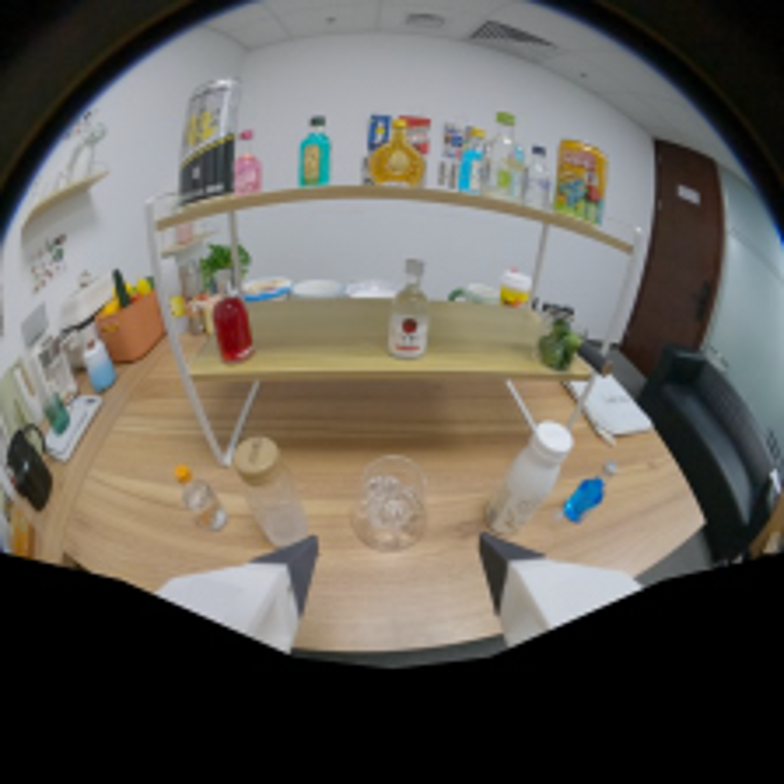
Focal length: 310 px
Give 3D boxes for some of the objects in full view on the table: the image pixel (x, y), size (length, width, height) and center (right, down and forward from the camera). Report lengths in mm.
glass jar with lid: [271, 495], [43, 39, 147], [-104, 109, 260] mm
white bottle: [533, 470], [49, 38, 150], [135, 102, 288] mm
clear drinking glass: [390, 512], [76, 74, 72], [-4, 124, 312] mm
small blue bottle: [586, 495], [38, 29, 96], [249, 127, 310] mm

